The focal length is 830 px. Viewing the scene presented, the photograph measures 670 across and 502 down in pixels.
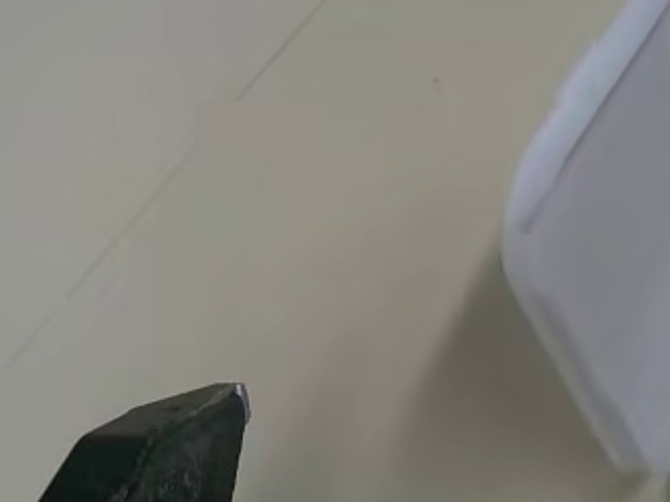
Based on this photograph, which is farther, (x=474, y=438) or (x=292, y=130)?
(x=292, y=130)

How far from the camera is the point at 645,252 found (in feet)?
0.53

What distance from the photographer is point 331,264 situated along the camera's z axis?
24.3 cm

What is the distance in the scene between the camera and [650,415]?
178 millimetres

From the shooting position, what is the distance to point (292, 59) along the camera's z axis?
0.960ft

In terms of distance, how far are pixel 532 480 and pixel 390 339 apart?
0.179ft

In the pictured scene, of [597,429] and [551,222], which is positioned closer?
[551,222]

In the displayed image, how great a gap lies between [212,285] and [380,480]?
3.10 inches

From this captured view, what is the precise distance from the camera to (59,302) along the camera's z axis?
0.26 m

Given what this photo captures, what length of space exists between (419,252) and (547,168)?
0.11 meters

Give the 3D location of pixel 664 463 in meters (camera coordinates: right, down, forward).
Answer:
(0.077, 0.050, 0.184)

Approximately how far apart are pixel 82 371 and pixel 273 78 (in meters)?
0.11

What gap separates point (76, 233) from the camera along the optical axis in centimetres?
26.8

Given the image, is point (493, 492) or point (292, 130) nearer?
point (493, 492)

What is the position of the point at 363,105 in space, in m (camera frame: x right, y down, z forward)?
(0.010, -0.046, 0.275)

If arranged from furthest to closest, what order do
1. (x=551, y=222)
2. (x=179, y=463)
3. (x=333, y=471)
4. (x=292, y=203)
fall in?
(x=292, y=203), (x=333, y=471), (x=551, y=222), (x=179, y=463)

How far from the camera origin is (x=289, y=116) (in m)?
0.28

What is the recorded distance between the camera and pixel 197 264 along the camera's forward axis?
0.25 meters

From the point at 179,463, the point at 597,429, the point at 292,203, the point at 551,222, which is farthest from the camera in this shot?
the point at 292,203

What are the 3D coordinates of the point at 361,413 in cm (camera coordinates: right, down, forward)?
(0.7, 4.2, 21.4)

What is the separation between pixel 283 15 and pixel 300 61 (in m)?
0.02

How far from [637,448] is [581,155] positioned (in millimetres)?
81

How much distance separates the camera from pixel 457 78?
27.4cm
